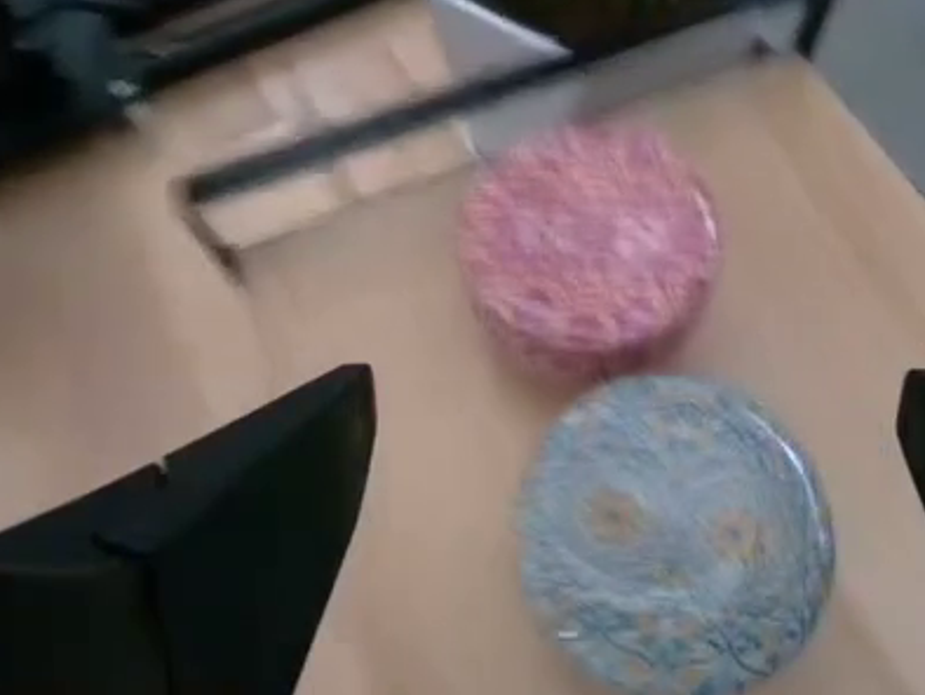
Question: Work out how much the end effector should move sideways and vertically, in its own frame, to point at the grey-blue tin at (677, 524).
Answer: Move the gripper 0.3 in right and 1.5 in down.

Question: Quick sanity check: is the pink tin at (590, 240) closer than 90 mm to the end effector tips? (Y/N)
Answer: Y

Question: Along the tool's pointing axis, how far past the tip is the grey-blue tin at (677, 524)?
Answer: 0.8 in more.

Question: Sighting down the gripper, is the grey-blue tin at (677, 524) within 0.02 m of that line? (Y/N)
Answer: N

